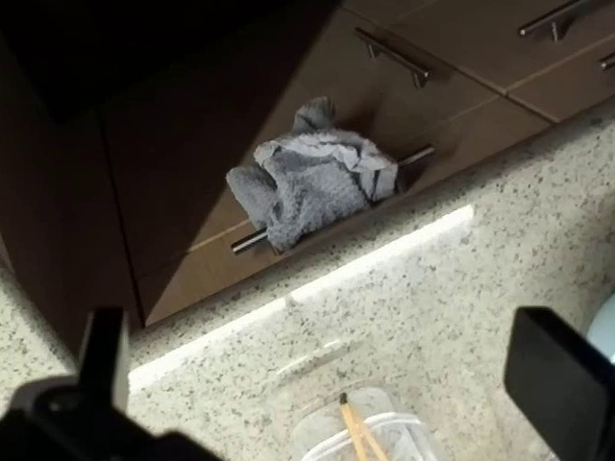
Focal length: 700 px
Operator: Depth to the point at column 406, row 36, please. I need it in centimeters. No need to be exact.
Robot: 97
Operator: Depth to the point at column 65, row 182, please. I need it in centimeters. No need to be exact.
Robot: 98
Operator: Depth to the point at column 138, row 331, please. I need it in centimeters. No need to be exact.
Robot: 60
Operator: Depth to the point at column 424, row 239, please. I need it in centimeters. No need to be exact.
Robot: 59
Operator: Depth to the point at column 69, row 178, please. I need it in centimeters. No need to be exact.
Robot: 99
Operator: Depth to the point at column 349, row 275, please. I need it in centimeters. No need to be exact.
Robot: 58
